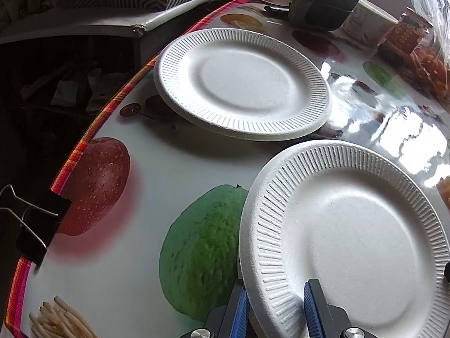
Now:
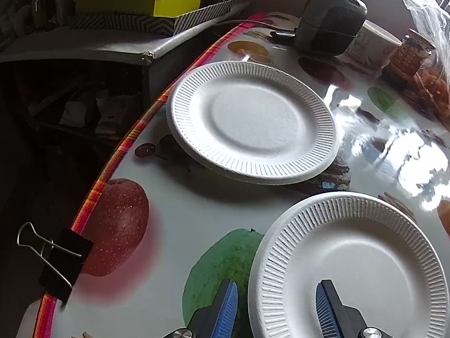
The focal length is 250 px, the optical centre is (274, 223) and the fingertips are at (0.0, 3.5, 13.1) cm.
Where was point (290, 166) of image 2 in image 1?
[281, 124]
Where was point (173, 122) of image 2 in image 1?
[160, 81]
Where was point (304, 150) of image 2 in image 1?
[295, 110]
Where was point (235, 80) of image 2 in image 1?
[226, 46]
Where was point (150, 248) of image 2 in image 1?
[129, 205]
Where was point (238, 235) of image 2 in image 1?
[222, 191]
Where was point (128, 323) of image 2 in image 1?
[100, 284]
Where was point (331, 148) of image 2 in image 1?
[324, 110]
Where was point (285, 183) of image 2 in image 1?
[275, 140]
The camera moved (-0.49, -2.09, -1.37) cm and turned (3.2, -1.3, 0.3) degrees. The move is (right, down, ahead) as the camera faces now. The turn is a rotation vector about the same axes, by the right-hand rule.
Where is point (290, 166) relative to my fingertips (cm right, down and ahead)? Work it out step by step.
In image 1: (281, 124)
Lens distortion: too large to triangulate
Estimated depth ≈ 21.3 cm
Right of the camera = (x - centre x) · depth / focal length = (290 - 274) · 21.3 / 250 = 1.4 cm
Down from the camera = (y - centre y) · depth / focal length = (166 - 223) · 21.3 / 250 = -4.9 cm
Offset = (right, down, depth) - fingertips = (1.4, -4.9, 21.3) - (0.0, 3.5, 13.1) = (1.4, -8.4, 8.2) cm
Is that point where the fingertips would close? no
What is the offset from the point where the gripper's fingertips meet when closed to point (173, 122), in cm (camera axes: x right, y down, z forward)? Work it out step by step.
In image 1: (160, 81)
Lens distortion: too large to triangulate
Estimated depth ≈ 18.8 cm
Right of the camera ≈ -8.6 cm
Down from the camera ≈ -8.5 cm
Offset = (right, down, depth) - fingertips = (-8.6, -8.5, 18.8) - (0.0, 3.5, 13.1) = (-8.6, -12.0, 5.7) cm
Is that point where the fingertips would close? no
